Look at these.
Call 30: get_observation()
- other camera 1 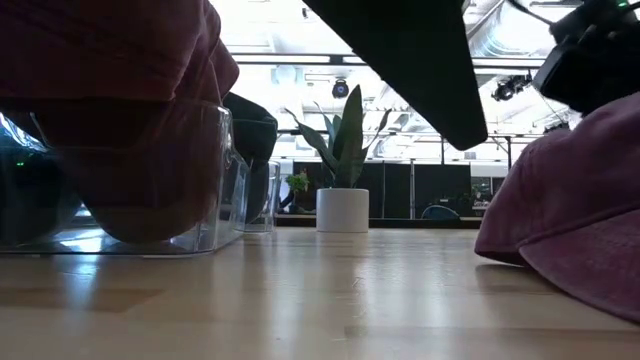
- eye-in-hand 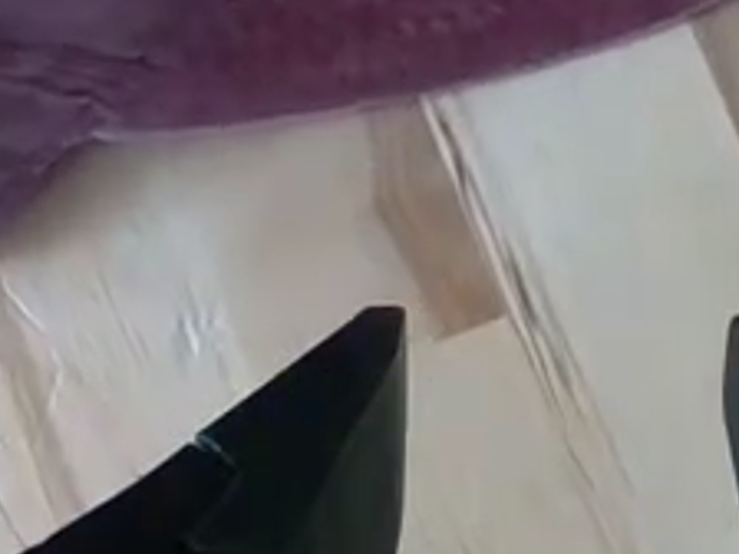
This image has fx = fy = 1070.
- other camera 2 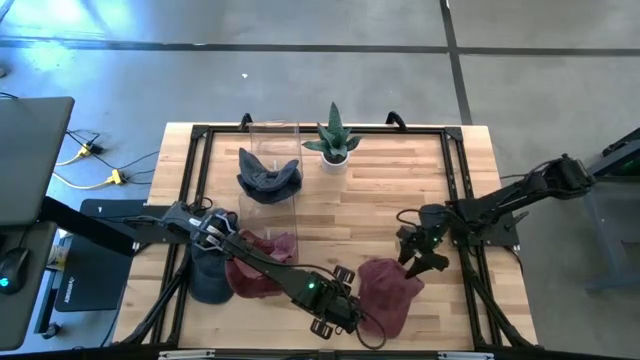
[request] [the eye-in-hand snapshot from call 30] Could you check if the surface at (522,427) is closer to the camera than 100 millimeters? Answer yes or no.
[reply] no
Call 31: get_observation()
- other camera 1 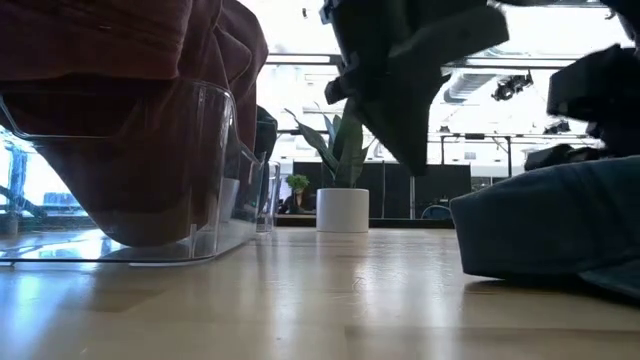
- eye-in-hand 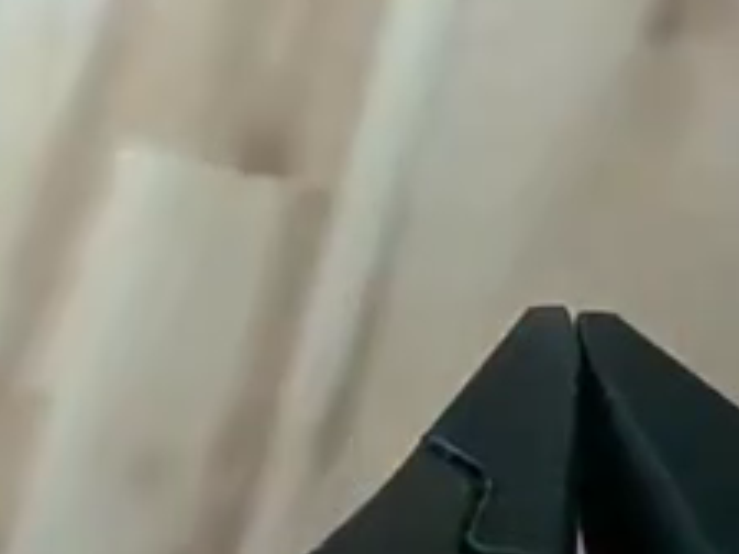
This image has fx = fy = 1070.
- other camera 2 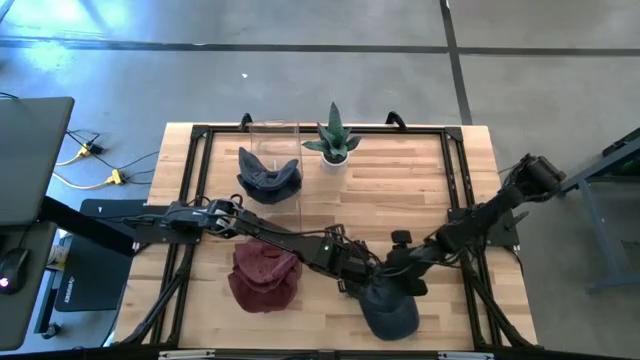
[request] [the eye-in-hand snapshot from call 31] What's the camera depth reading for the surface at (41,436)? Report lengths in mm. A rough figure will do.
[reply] roughly 204 millimeters
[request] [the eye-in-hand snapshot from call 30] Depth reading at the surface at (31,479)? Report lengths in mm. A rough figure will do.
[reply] roughly 199 millimeters
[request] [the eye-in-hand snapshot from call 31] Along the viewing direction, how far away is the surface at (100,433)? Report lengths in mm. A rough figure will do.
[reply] roughly 200 millimeters
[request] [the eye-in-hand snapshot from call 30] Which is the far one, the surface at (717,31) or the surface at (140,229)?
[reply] the surface at (140,229)
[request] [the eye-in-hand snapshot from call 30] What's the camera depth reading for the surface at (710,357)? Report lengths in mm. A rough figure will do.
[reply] roughly 162 millimeters
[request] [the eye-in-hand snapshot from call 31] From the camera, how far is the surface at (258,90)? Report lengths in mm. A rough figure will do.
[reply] roughly 191 millimeters
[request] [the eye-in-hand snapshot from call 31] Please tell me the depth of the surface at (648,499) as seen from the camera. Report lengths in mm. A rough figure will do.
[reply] roughly 76 millimeters
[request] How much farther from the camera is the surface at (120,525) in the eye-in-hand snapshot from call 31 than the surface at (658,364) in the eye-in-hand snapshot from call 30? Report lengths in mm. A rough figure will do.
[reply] 34 millimeters
